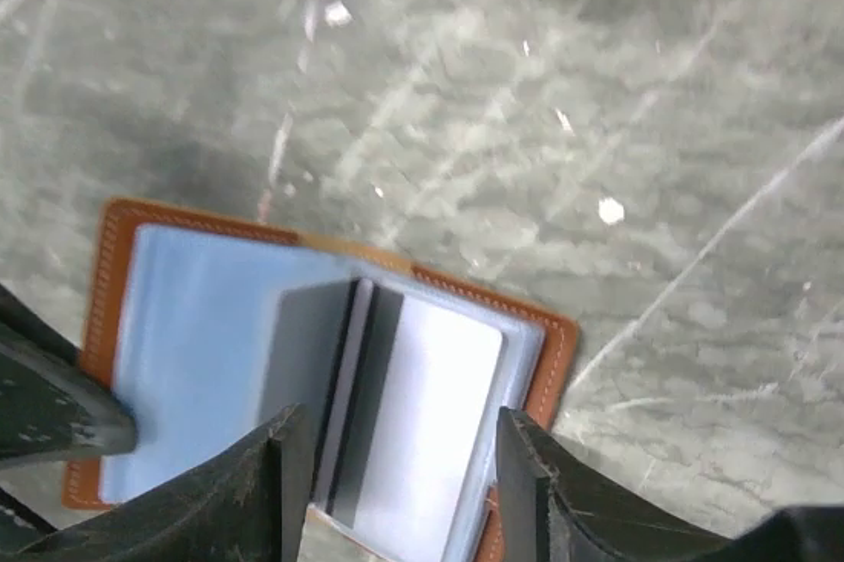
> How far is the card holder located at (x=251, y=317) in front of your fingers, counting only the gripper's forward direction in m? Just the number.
0.053
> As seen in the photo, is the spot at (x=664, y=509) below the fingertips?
yes
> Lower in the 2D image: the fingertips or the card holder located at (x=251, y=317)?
the fingertips
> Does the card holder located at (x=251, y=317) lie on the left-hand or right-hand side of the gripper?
left
